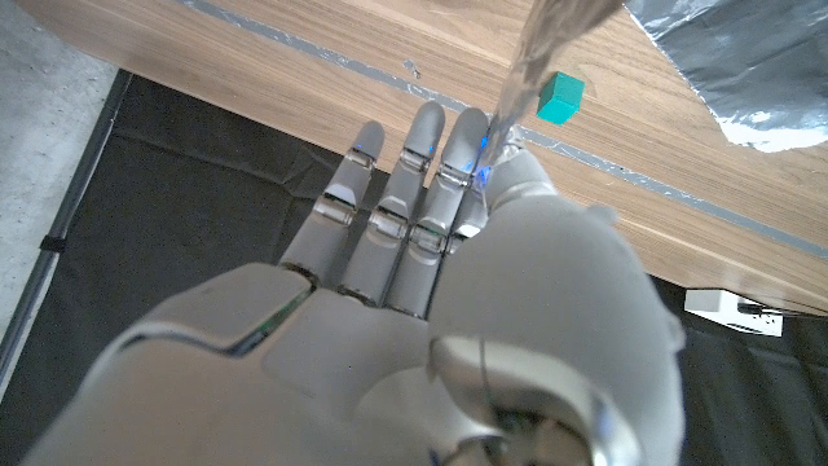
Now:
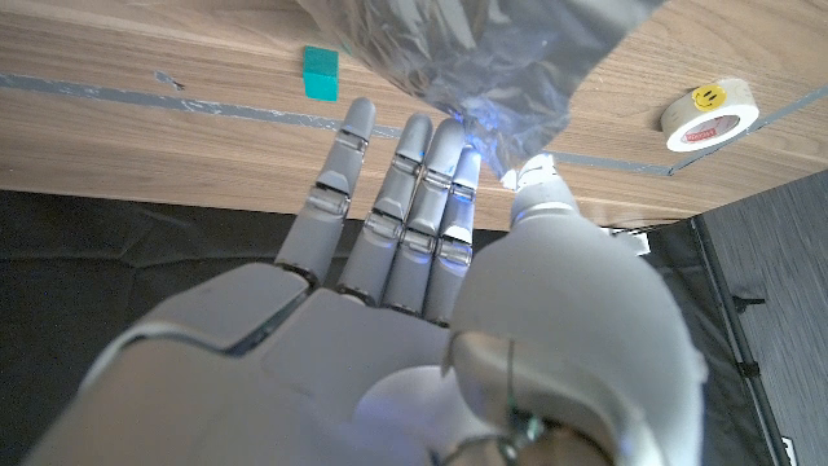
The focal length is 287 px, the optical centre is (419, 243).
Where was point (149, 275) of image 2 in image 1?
[303, 206]
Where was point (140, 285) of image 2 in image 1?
[295, 213]
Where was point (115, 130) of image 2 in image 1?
[335, 90]
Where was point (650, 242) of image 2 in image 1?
[784, 328]
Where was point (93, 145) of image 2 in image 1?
[308, 95]
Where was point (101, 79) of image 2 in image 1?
[358, 54]
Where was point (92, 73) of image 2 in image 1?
[355, 49]
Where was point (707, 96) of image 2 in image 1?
out of view
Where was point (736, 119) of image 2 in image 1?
out of view
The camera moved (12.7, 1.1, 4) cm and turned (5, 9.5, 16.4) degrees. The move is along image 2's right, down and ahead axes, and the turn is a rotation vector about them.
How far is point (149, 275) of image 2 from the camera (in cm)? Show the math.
Same point in image 1: (303, 206)
Lens distortion: small
With the camera's turn undone = (303, 206) rotated by (-5, -9.5, -16.4) degrees = (241, 273)
Disparity in x = 241 - 149 = 92 px
Pixels from centre = 241 - 419 = -178 px
Depth = (focal length * move right - pixels from centre * move ahead) / disparity = (287 * 12.7 - (-178) * 4) / 92 = (3644.9 - (-712)) / 92 = 4356.9 / 92 = 47.4 cm
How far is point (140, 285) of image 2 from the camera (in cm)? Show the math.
Same point in image 1: (295, 213)
Lens distortion: small
With the camera's turn undone = (295, 213) rotated by (-5, -9.5, -16.4) degrees = (234, 283)
Disparity in x = 234 - 140 = 94 px
Pixels from centre = 234 - 419 = -185 px
Depth = (focal length * move right - pixels from centre * move ahead) / disparity = (287 * 12.7 - (-185) * 4) / 94 = (3644.9 - (-740)) / 94 = 4384.9 / 94 = 46.6 cm
